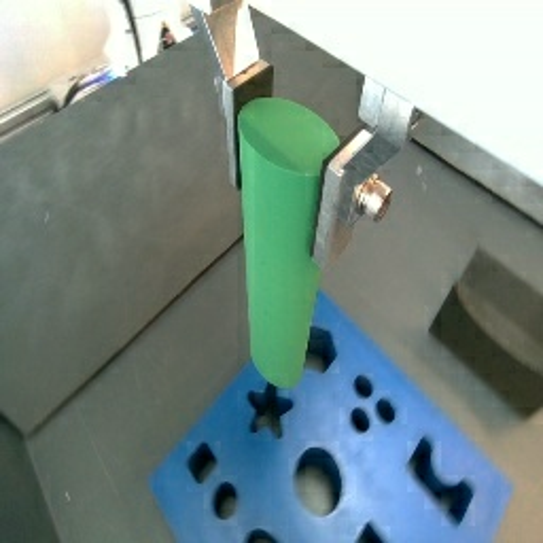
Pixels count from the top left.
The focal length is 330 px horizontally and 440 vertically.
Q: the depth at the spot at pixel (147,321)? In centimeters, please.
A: Approximately 42.0 centimeters
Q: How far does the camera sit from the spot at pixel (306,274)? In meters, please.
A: Approximately 0.161 meters
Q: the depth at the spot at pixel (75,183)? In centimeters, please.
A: Approximately 36.9 centimeters
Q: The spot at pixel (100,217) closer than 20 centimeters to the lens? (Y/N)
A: N
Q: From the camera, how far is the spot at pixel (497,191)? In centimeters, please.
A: Approximately 51.1 centimeters
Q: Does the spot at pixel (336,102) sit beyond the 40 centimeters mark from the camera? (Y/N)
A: Y
